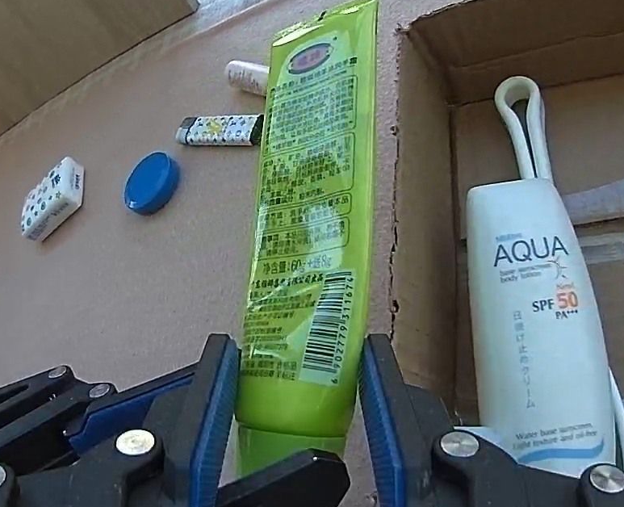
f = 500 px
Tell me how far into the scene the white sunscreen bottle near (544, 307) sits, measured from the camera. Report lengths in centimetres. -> Its depth is about 15.4 cm.
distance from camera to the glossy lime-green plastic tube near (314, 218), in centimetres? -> Its depth is about 13.3 cm.
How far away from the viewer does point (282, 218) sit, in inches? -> I'd estimate 5.5 in.
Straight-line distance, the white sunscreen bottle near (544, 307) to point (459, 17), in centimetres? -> It's about 13.5 cm.
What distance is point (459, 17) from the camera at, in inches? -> Depth: 8.0 in.
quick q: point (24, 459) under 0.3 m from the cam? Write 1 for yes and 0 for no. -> 1
